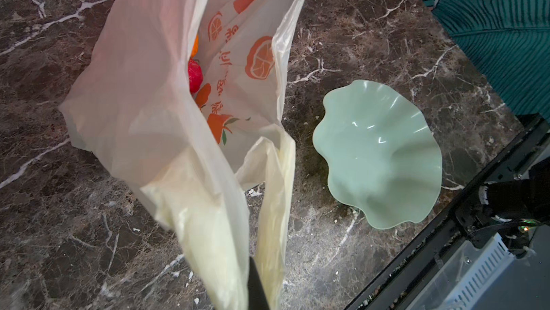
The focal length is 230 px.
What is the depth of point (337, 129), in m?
0.421
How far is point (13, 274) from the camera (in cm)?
27.8
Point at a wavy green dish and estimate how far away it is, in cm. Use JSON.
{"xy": [375, 143], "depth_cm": 42.8}
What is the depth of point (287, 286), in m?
0.334
